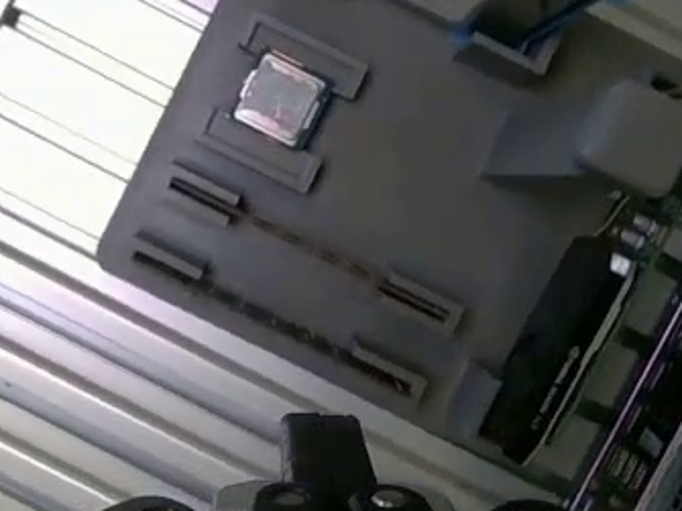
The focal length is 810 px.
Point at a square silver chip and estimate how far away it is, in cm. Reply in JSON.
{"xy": [283, 100], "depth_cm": 35.8}
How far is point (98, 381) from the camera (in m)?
0.378
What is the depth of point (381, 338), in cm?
37.1
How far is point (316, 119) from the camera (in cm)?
36.2
